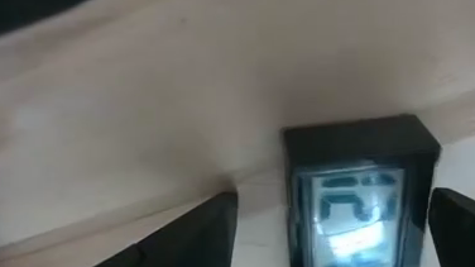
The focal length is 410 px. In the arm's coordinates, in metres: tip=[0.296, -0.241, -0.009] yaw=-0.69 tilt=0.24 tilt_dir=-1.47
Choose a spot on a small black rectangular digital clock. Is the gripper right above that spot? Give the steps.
Small black rectangular digital clock: pixel (354, 224)
Spot straight below the gripper: (337, 206)
Offset right in the picture ≈ 0.002 m
Offset up in the picture ≈ 0.001 m
Picture right, in the arm's axes = (cos(yaw), sin(yaw)) = (cos(-0.69), sin(-0.69)) = (0.771, -0.637)
Picture up, in the arm's axes = (-sin(yaw), cos(yaw)) = (0.637, 0.771)
Move = offset right × picture right + offset up × picture up = 0.002 × (0.771, -0.637) + 0.001 × (0.637, 0.771) = (0.002, -0.001) m
New position = tip + move = (0.296, -0.241) + (0.002, -0.001) = (0.298, -0.242) m
Distance to move = √(0.002² + (-0.001)²) = 0.002 m
Lined up (within 0.02 m)? 0.002 < 0.02, so yes
